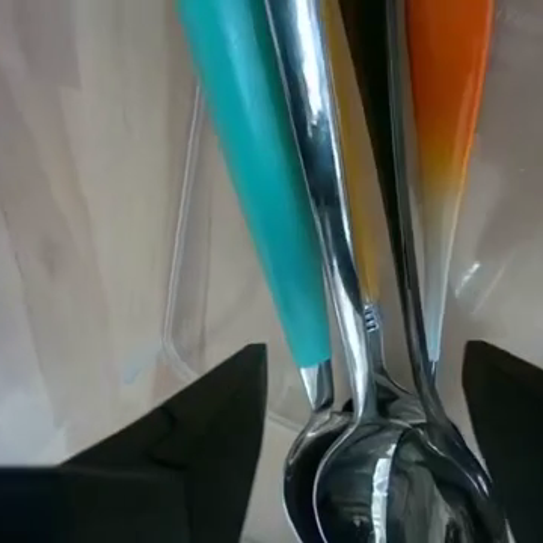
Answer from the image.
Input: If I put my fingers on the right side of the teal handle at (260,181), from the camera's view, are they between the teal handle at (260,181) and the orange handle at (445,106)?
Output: yes
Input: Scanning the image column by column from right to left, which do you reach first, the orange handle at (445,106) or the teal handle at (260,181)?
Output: the orange handle
